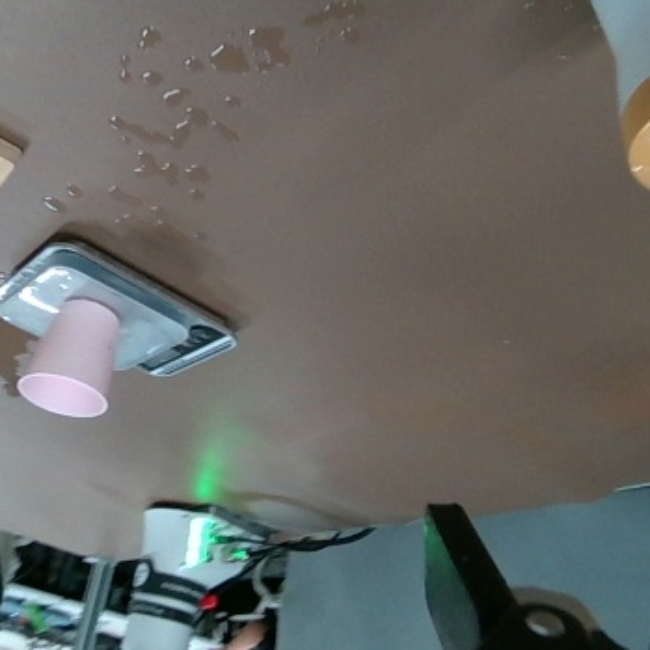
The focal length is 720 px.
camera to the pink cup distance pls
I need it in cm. About 58.2 centimetres
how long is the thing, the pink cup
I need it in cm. About 10.0 centimetres
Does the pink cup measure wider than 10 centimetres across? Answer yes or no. No
